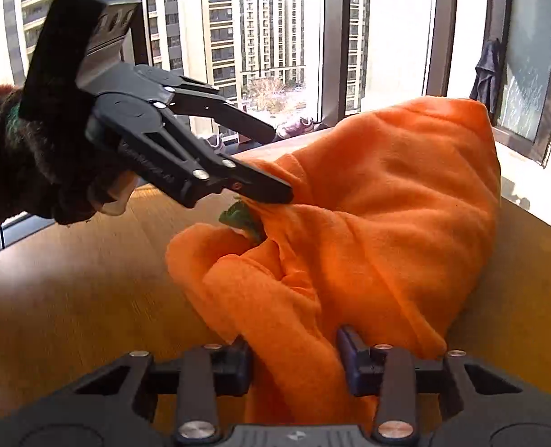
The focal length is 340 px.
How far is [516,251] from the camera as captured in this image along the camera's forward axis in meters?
0.259

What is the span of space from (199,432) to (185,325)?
6.54 inches

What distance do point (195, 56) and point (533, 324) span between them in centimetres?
117.6

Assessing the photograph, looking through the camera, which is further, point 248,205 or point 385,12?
point 385,12

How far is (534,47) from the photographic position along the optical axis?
1.078 metres

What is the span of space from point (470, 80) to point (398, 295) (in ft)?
6.037

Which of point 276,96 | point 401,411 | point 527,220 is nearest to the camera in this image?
point 401,411

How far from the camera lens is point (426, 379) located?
82mm

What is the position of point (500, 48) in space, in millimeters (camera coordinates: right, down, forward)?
(1082, -910, 1227)

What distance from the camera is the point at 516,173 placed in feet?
4.607

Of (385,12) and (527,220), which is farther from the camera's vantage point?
(385,12)

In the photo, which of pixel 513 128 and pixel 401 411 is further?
pixel 513 128

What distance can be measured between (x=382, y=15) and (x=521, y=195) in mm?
1191

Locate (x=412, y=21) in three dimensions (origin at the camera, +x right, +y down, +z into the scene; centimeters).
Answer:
(75.7, -119.2, 157.3)

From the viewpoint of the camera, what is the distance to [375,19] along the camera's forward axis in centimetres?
145.6

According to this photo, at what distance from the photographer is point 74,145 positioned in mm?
171

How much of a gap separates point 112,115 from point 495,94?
1805mm

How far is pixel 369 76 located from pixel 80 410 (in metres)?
1.834

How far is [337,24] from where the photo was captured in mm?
1139

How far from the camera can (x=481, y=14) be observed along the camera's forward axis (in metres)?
1.235

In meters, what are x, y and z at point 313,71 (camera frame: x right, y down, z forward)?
(0.149, -0.646, 1.317)

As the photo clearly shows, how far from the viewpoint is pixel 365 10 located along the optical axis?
1.420 m

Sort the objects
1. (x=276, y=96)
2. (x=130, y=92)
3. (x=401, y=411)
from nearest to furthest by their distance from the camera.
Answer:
(x=401, y=411)
(x=130, y=92)
(x=276, y=96)
